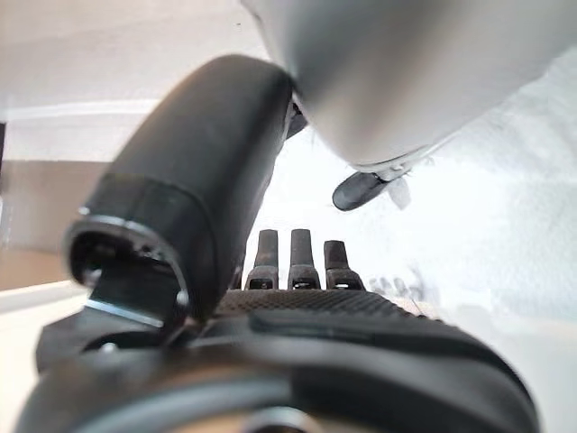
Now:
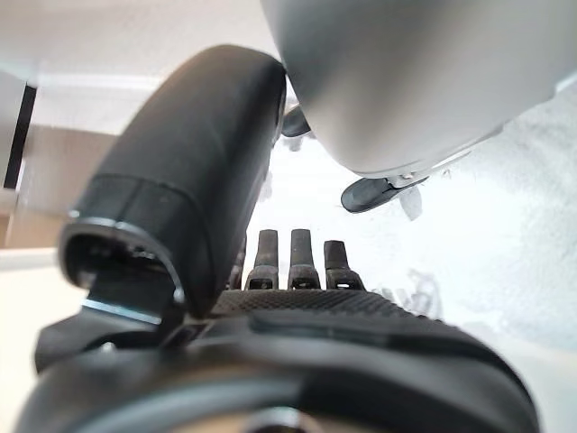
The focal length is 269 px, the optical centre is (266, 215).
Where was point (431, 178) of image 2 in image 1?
[415, 168]
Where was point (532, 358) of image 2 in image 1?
[535, 331]
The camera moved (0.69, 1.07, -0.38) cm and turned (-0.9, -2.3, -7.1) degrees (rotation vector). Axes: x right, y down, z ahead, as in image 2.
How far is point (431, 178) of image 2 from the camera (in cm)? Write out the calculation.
In image 1: (415, 168)
Lens distortion: small
Without the rotation = (415, 168) rotated by (0.9, 2.3, 7.1) degrees = (435, 182)
Disparity in x = 435 − 431 = 4 px, too small to triangulate
Depth ≈ 61.1 cm
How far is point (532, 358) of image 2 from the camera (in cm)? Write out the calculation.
In image 1: (535, 331)
Lens distortion: small
Without the rotation = (535, 331) rotated by (0.9, 2.3, 7.1) degrees = (538, 365)
Disparity in y = 365 − 358 = 7 px, too small to triangulate
Depth ≈ 52.1 cm
